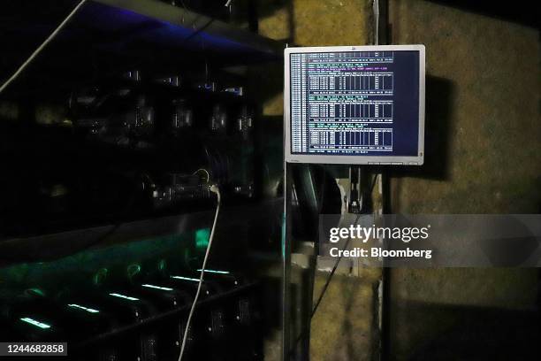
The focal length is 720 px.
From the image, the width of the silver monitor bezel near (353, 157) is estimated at 40 centimeters.
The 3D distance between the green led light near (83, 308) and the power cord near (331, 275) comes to 85 centimeters.
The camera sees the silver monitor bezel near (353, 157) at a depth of 205 centimeters.
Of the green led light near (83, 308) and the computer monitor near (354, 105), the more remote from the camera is the computer monitor.
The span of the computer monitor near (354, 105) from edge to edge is 40 centimeters.
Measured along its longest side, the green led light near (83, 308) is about 8 centimeters.
